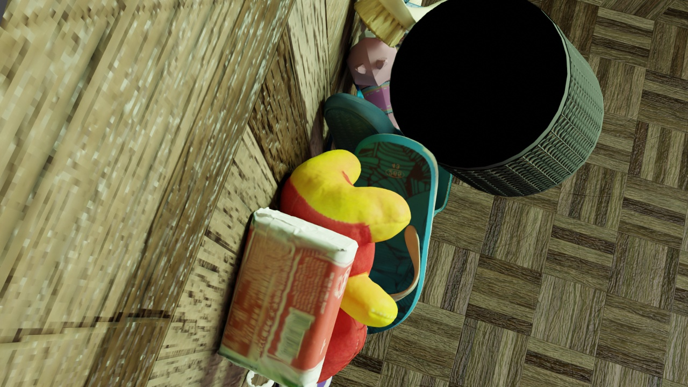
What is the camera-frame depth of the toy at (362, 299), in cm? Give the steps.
Edges: (305, 160), (349, 362)
True span across the view ≈ 18.5 cm
Span in pixels = √((349 - 305)² + (362 - 160)²) = 207 px
Focal length ≈ 490 px
Depth = focal length · true span / span in pixels = 490 · 18.5 / 207 = 43.8 cm
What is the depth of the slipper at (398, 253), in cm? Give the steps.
Edges: (395, 134), (395, 326)
True span across the view ≈ 20.6 cm
Span in pixels = 326 - 134 = 192 px
Depth = focal length · true span / span in pixels = 490 · 20.6 / 192 = 52.6 cm
